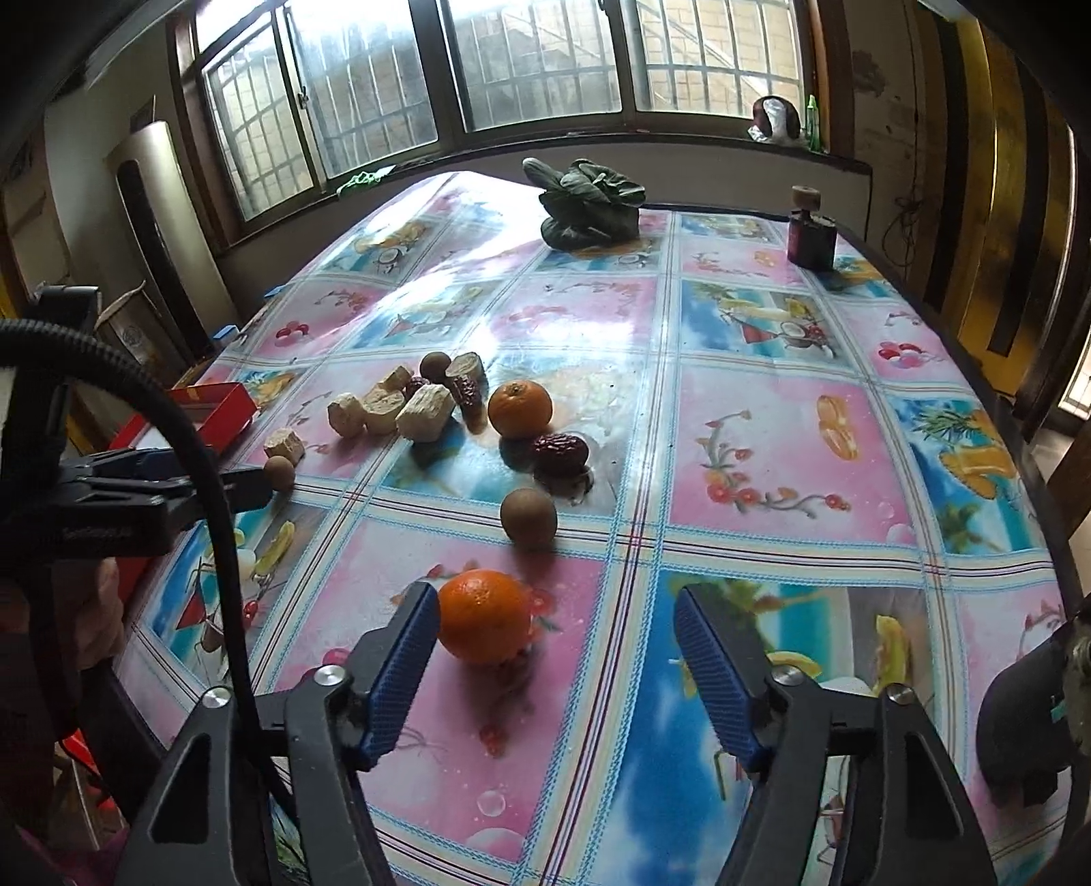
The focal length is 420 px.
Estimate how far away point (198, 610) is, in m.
0.17
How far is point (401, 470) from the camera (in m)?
0.22
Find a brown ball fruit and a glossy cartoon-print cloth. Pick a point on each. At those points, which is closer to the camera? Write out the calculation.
Brown ball fruit: pixel (528, 512), depth ≈ 17.0 cm
Glossy cartoon-print cloth: pixel (789, 444), depth ≈ 19.5 cm
Comparison: 17.0 < 19.5
Closer: brown ball fruit
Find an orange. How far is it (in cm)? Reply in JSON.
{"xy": [483, 604], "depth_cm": 13.2}
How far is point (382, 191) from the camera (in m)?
1.16
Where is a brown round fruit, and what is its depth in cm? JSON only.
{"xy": [278, 469], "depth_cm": 22.2}
